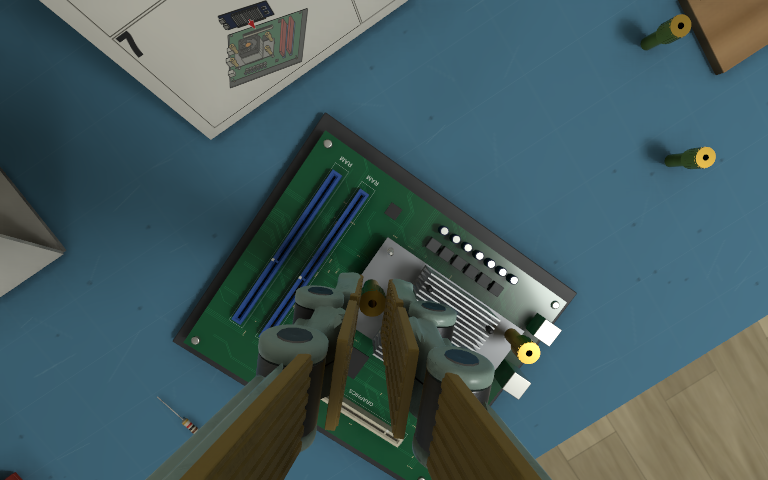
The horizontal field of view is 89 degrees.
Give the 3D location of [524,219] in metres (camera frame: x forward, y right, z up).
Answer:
(0.324, 0.116, 0.017)

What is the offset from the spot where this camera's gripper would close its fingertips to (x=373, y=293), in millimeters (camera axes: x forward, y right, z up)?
(19, 0, 10)

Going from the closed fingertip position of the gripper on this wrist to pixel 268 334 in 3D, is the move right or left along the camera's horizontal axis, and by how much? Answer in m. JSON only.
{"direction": "left", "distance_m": 0.029}

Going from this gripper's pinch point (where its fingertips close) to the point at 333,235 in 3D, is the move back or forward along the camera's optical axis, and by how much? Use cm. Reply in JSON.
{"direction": "forward", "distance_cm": 10.1}

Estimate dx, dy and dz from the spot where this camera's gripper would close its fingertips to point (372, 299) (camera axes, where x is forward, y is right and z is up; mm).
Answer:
(19, 0, 7)

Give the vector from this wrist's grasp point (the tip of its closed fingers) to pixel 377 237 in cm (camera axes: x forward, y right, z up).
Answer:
(10.3, 0.1, 4.1)

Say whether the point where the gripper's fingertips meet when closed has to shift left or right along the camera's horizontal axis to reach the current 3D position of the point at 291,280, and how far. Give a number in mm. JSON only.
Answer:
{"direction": "left", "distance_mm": 65}

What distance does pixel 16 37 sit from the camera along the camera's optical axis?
0.292m

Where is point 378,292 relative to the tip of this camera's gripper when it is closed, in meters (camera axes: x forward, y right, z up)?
(0.019, 0.003, 0.010)

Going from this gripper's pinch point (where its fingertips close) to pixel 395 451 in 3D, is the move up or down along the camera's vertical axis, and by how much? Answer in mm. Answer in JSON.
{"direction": "down", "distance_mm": 135}

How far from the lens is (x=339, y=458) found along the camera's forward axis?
345mm

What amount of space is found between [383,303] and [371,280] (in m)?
0.032

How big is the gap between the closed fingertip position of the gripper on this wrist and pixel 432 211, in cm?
12.6

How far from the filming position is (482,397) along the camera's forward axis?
11.6cm

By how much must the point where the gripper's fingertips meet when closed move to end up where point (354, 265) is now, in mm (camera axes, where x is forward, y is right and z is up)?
(105, -17, 20)

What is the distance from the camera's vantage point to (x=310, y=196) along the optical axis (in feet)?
0.961

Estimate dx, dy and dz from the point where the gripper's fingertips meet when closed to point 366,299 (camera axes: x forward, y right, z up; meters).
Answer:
(0.019, -0.004, 0.007)

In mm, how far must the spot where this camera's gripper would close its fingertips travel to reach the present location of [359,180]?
128
